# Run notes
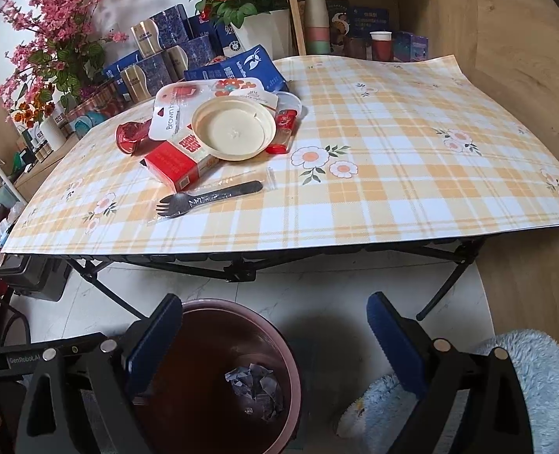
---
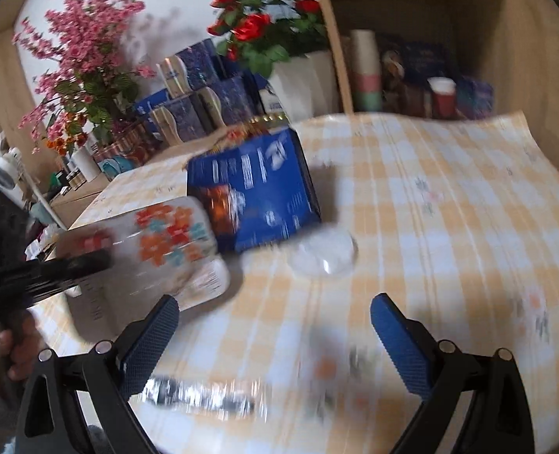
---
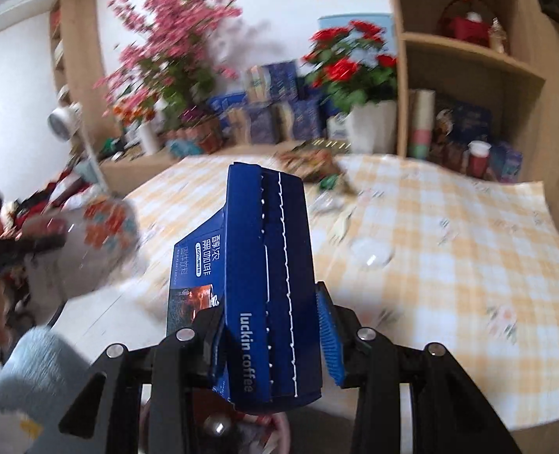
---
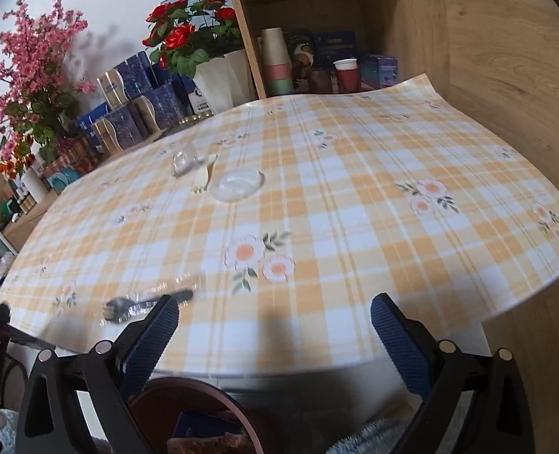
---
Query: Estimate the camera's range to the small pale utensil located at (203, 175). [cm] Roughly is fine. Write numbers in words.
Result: thirty-four centimetres
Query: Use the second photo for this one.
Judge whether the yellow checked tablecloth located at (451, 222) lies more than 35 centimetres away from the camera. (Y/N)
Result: N
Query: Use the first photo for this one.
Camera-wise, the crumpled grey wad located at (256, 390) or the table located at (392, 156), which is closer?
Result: the table
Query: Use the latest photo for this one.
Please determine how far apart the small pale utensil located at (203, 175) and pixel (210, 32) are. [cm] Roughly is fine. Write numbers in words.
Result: forty centimetres
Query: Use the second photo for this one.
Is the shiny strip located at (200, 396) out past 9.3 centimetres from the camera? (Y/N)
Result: Y
